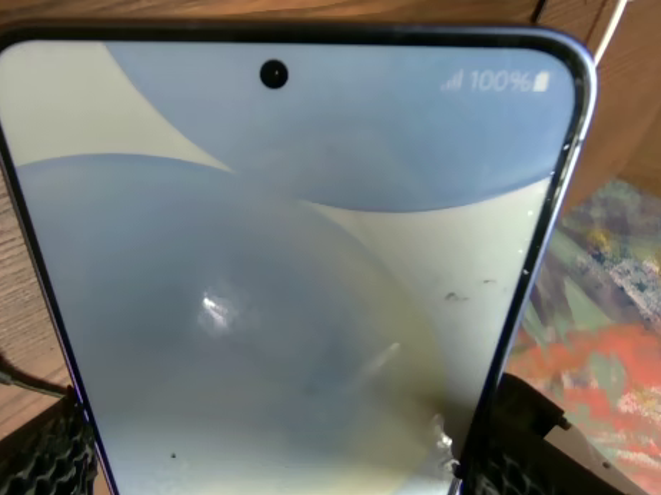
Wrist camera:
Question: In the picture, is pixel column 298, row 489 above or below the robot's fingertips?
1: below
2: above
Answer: 1

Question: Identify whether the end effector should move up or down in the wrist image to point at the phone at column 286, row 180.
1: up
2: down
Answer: 1

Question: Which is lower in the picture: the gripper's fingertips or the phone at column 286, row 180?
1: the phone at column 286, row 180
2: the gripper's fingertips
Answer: 2

